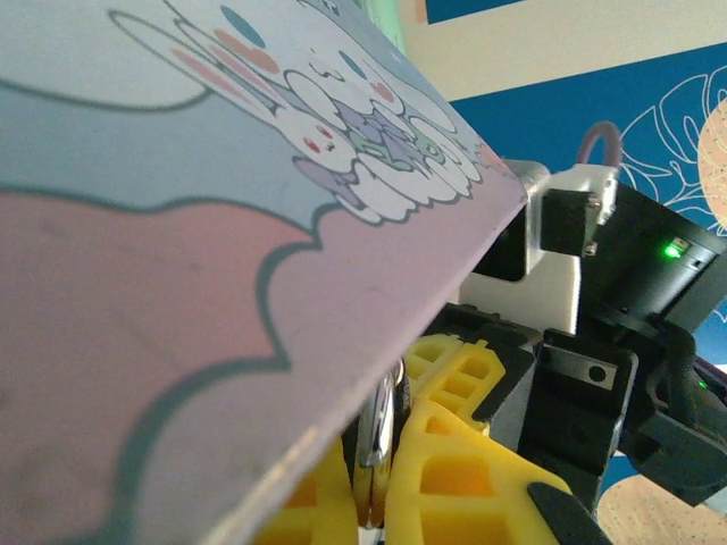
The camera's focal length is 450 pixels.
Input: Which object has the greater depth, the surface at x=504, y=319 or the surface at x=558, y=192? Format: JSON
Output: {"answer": "surface at x=504, y=319"}
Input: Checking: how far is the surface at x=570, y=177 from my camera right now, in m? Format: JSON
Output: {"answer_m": 0.167}
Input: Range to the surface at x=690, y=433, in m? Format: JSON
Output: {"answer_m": 0.215}
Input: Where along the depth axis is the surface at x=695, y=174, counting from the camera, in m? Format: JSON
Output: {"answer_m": 0.584}
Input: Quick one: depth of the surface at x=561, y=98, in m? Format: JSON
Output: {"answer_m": 0.606}
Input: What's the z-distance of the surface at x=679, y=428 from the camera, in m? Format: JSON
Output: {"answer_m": 0.215}
